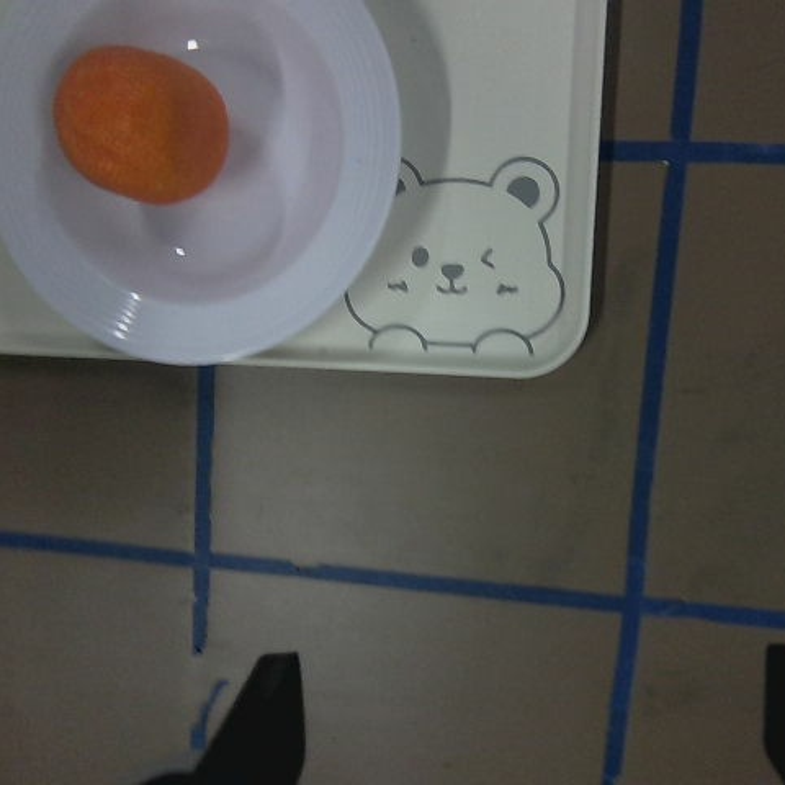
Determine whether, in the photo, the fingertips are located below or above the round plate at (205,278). below
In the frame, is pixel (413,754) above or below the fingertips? below
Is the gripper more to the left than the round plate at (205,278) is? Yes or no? no
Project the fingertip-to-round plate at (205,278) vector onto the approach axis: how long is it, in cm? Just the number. 26.8
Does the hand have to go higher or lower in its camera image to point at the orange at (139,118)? up
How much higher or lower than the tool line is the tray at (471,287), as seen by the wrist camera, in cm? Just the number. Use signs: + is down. -9.2
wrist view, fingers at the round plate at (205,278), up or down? up
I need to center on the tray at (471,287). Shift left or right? left
